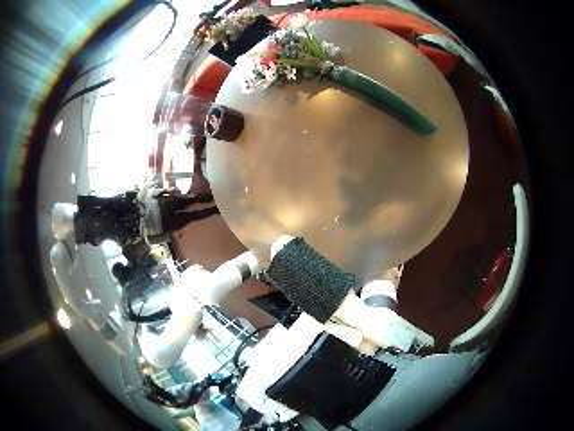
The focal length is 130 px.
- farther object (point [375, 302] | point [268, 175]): point [268, 175]
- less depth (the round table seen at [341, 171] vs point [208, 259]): round table seen at [341, 171]
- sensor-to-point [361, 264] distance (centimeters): 29.2
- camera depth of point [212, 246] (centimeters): 245.3
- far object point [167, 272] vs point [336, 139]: point [167, 272]
